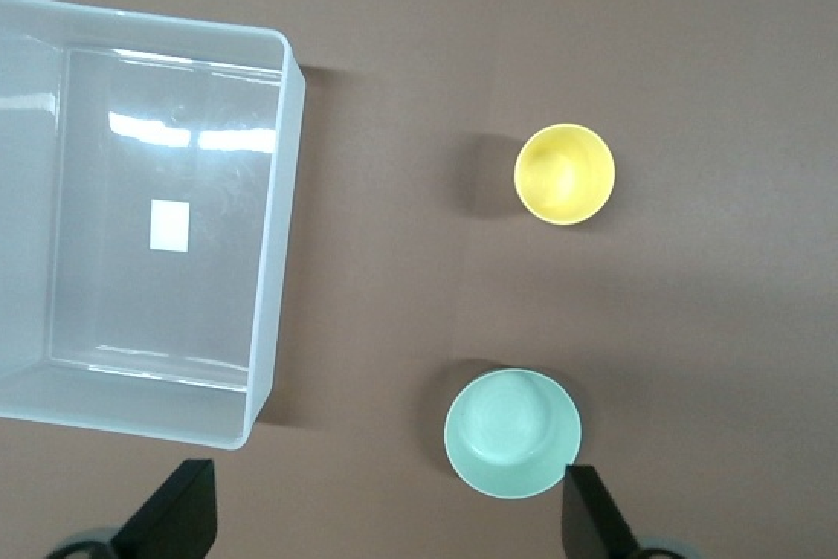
Tell me if the cup at (565, 173) is on the left or right side of the fingertips as seen in the image.
Answer:
Right.
Determine whether the cup at (565, 173) is down or up from the bowl at (512, 432) in the image.
Answer:
Up.
Is the bowl at (512, 432) positioned on the right of my jaws? Return a boolean.
Answer:
True
If the camera-carrying gripper advances 24 centimetres, do the fingertips stop short of the point even with the cup at (565, 173)? Return a boolean.
Answer:
True
